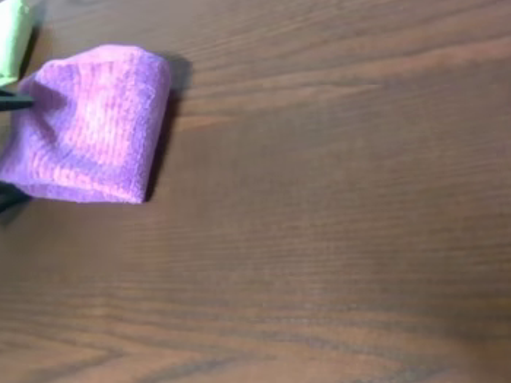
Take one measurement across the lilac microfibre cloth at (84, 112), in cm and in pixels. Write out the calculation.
Real size ~ 12.8 cm
Opposite edges: (65, 199), (100, 48)
Size in pixels = sqrt((100 - 65)**2 + (199 - 48)**2) = 155 px
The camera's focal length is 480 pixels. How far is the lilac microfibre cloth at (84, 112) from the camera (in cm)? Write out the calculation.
Depth = focal length * real size / size in pixels = 480 * 12.8 / 155 = 39.6 cm
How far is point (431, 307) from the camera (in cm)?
23.5
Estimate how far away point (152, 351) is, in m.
0.302
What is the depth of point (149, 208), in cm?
35.6
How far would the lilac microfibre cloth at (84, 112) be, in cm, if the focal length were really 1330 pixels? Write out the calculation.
Depth = focal length * real size / size in pixels = 1330 * 12.8 / 155 = 109.8 cm
